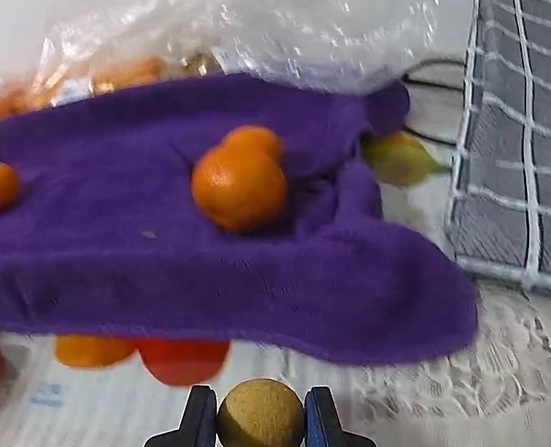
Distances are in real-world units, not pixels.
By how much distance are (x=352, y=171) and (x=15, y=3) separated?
52.9cm

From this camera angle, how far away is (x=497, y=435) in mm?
118

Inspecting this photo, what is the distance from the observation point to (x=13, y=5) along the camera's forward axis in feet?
1.485

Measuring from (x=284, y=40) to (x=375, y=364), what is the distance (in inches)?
10.31

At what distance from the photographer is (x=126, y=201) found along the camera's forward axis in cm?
25.2

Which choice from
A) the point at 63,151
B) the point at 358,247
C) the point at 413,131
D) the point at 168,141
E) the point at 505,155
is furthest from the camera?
the point at 63,151

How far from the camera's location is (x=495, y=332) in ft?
0.490

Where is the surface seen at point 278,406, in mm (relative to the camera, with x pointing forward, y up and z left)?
(107, -48, -1)

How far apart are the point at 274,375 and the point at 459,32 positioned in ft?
1.497

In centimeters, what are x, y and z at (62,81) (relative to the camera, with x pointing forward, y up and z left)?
(42.4, 16.3, 22.8)

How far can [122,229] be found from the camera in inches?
9.03

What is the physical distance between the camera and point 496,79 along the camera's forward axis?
238mm

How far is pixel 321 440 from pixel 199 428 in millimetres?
29

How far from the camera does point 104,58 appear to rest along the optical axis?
1.380ft

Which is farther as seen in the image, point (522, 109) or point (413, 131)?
point (413, 131)

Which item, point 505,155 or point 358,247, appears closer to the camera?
point 358,247

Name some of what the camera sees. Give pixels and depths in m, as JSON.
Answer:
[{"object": "rough skin", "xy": [259, 422], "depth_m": 0.105}, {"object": "rumpled purple terry towel", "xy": [137, 259], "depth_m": 0.157}]

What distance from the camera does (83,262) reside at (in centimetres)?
16.1
